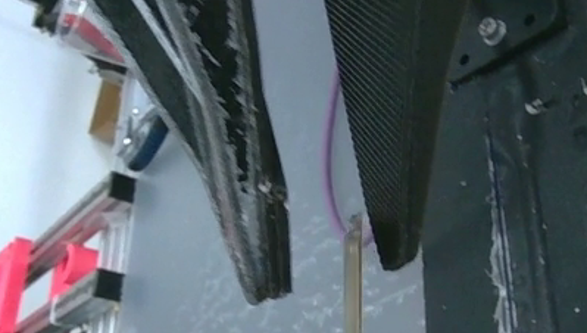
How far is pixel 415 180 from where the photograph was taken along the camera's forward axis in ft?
0.367

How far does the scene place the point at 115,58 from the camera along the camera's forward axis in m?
0.815

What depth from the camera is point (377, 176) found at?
119 mm

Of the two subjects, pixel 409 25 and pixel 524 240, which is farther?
pixel 524 240

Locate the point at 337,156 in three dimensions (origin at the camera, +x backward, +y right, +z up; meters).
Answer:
(-0.410, 0.029, 0.006)

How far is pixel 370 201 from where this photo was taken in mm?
123

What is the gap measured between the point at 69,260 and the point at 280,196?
0.686 metres

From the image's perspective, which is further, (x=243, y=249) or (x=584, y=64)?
(x=584, y=64)

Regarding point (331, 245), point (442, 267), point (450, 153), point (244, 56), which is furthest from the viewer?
point (331, 245)

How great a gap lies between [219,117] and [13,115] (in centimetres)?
276.8

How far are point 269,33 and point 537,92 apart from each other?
293mm

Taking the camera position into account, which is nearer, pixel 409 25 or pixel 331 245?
pixel 409 25

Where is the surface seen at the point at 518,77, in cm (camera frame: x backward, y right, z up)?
(-31.0, 11.1, 4.4)

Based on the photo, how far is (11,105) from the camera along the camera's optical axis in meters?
2.654

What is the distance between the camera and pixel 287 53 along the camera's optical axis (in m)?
0.512

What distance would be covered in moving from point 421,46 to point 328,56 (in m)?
0.362

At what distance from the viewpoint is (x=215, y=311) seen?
1.565 ft

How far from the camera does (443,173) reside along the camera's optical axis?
0.328 meters

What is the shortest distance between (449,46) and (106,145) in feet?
9.226

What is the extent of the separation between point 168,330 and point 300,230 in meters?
0.184

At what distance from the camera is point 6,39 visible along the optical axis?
8.906ft

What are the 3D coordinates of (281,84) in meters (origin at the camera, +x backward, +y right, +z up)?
(-0.502, -0.008, 0.061)

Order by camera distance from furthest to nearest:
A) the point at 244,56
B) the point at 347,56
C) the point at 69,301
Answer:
the point at 69,301
the point at 347,56
the point at 244,56
